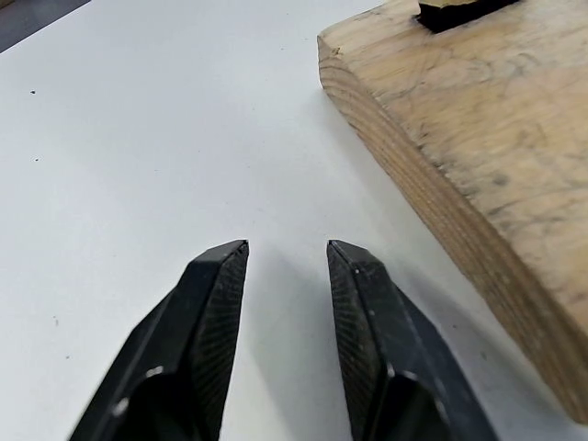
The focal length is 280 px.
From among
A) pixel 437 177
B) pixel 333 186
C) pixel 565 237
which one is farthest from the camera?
pixel 333 186

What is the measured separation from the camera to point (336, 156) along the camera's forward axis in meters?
0.124

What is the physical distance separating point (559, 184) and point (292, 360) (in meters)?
0.090

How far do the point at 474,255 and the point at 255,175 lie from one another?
0.090 metres

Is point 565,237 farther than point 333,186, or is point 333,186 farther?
point 333,186

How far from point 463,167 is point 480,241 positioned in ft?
0.071

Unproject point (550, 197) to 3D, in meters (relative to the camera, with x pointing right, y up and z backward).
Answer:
(0.065, 0.009, -0.071)

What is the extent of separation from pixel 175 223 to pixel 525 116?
5.19 inches

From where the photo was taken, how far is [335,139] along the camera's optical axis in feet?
0.417

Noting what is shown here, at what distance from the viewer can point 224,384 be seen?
0.231 feet

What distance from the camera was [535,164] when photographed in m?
0.076

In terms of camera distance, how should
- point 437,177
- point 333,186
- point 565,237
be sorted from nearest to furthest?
point 565,237
point 437,177
point 333,186

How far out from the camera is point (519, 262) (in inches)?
2.64

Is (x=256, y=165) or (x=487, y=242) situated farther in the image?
(x=256, y=165)

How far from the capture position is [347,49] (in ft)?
0.424

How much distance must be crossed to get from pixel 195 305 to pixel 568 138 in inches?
4.30

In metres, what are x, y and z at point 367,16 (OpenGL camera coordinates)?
(0.036, 0.105, -0.134)

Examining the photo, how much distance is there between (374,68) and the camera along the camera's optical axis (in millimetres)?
117

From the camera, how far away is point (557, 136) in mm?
79

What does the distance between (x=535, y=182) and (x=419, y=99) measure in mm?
48

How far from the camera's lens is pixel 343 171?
12.0cm

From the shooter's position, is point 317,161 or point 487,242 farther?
point 317,161

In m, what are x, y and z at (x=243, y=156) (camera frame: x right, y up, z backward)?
(-0.024, 0.037, -0.132)
